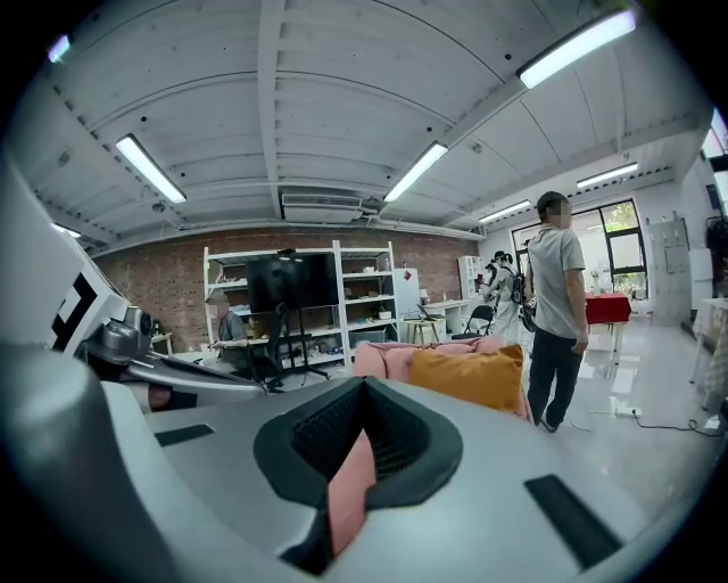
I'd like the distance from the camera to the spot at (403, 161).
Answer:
1.96 m
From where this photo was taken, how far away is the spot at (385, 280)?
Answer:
3.20 m
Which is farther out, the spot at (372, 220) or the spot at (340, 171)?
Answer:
the spot at (372, 220)
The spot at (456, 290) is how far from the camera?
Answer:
4.15 m
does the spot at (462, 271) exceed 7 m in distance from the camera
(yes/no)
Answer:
no
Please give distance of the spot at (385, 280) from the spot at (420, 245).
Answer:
1.44 m
